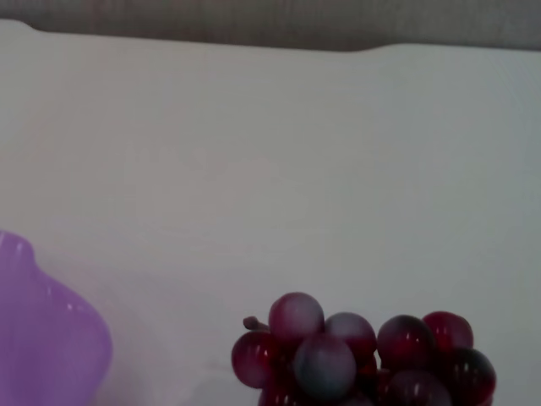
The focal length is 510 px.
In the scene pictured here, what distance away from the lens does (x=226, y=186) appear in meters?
0.338

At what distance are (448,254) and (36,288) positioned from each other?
0.680 ft

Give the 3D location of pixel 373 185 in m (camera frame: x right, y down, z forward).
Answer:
(0.063, -0.012, 0.334)

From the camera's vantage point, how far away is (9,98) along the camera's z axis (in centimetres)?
44.0

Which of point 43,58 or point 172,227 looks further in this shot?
point 43,58

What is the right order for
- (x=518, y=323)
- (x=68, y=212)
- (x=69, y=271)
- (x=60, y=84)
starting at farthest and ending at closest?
(x=60, y=84), (x=68, y=212), (x=69, y=271), (x=518, y=323)

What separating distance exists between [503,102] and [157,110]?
0.275 metres

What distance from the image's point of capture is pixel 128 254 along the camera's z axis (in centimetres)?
29.2

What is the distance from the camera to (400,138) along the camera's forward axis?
0.374 meters

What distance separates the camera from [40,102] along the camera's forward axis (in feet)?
1.420

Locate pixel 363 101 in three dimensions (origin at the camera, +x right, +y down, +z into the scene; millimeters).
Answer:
(71, -84, 417)

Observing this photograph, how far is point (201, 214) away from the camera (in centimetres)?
31.7

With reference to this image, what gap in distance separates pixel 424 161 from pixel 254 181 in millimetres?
118

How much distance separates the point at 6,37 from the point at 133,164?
291mm

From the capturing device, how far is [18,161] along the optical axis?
0.366 meters

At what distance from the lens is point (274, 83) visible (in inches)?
17.53

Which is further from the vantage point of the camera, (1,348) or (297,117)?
(297,117)
